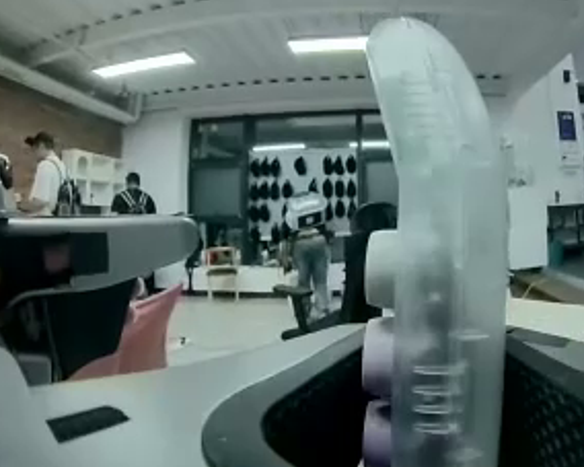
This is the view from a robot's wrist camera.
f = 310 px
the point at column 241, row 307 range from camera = 13 ft
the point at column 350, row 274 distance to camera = 5 ft
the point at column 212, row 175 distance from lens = 16 ft
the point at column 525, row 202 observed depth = 9 ft
